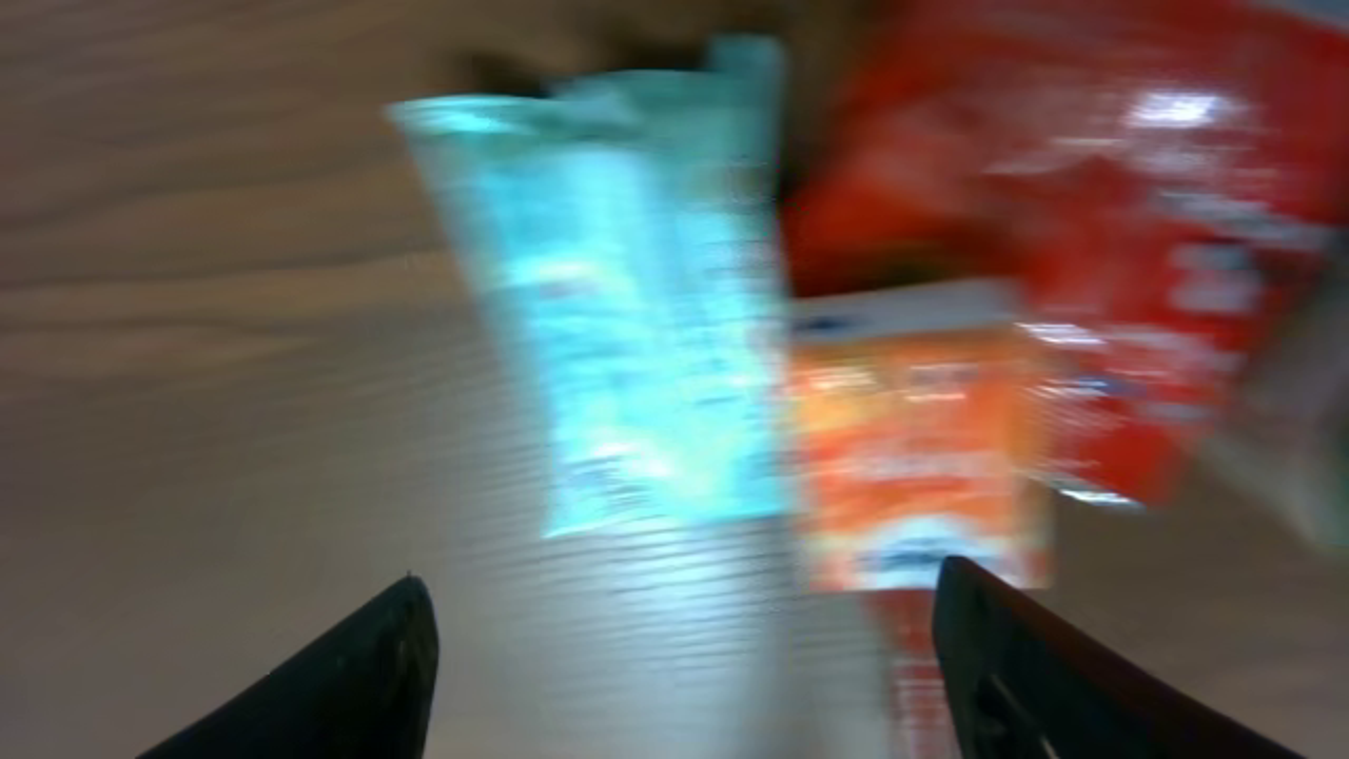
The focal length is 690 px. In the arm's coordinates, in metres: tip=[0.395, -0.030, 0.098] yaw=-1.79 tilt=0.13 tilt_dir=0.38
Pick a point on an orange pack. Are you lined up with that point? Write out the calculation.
Orange pack: at (920, 435)
Where the gripper would land: (693, 420)
Offset right in the image ≈ 0.048 m
Offset up in the image ≈ 0.008 m, after correcting for the viewing angle (in raw pixels, the point is below the landing spot)
Image right, in the arm's axes = (cos(yaw), sin(yaw)) = (cos(-1.79), sin(-1.79)) = (-0.217, -0.976)
Image up, in the arm's axes = (-sin(yaw), cos(yaw)) = (0.976, -0.217)
Move = offset right * image right + offset up * image up = 0.048 * (-0.217, -0.976) + 0.008 * (0.976, -0.217) = (-0.003, -0.049) m
New position = tip + move = (0.395, -0.030) + (-0.003, -0.049) = (0.392, -0.079) m
Distance to move = sqrt((-0.003)^2 + (-0.049)^2) = 0.049 m
Lined up (within 0.02 m)? 0.049 >= 0.02, so no
